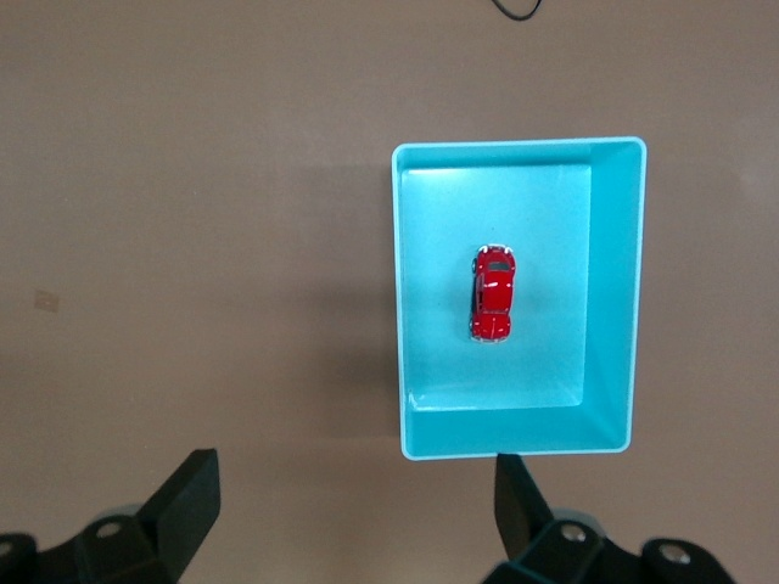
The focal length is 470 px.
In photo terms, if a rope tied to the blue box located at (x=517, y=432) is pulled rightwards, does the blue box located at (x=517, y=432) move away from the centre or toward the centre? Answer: away from the centre
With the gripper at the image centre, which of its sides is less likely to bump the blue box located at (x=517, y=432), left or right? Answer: left
